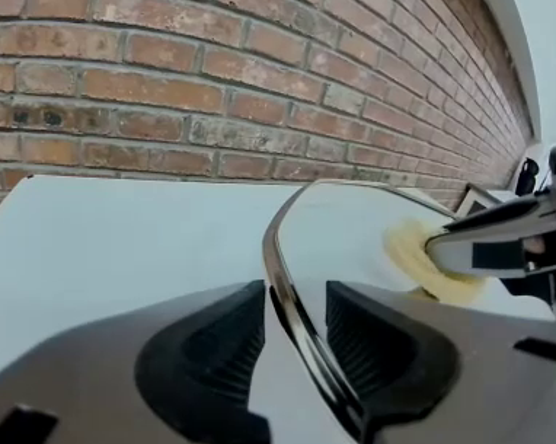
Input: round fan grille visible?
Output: No.
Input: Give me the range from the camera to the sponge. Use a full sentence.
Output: The photo places the sponge at a depth of 0.18 metres.
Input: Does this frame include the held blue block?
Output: No.
